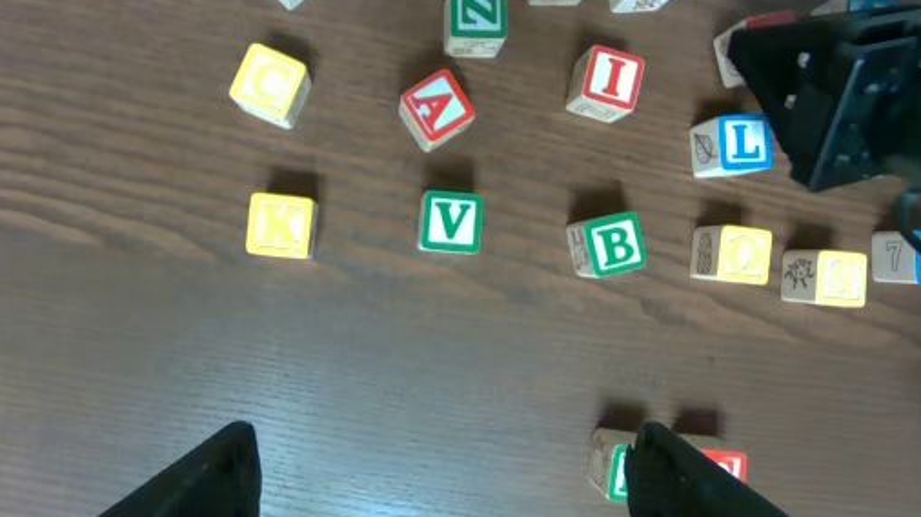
After a horizontal mirror of the image, is the green-faced cube at pixel 474,10 found to the right or left of the wooden block at pixel 272,82? left
Which side of the gripper, from the camera's view, would a correct description put the wooden block at pixel 272,82 on, right or left? left
